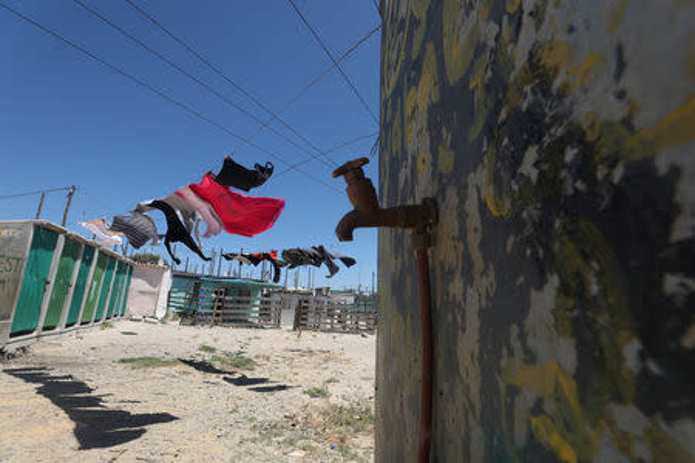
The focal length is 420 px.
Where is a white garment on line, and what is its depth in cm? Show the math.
Position in the image: (102, 235)
Edge pixels: (77, 223), (121, 244)
Apparent size = sqrt((121 - 77)**2 + (244 - 223)**2) = 49 px
Actual size ~ 39.5 cm
Distance = focal length * actual size / apparent size = 420 * 39.5 / 49 = 338.6 cm
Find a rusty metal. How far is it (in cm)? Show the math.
Position in the image: (372, 209)
Edge pixels: (334, 176), (434, 223)
Apparent size = sqrt((434 - 334)**2 + (223 - 176)**2) = 110 px
Actual size ~ 13.9 cm
Distance = focal length * actual size / apparent size = 420 * 13.9 / 110 = 53.1 cm
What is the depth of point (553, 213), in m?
0.412
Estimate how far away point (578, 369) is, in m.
0.395
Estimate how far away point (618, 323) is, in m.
0.382
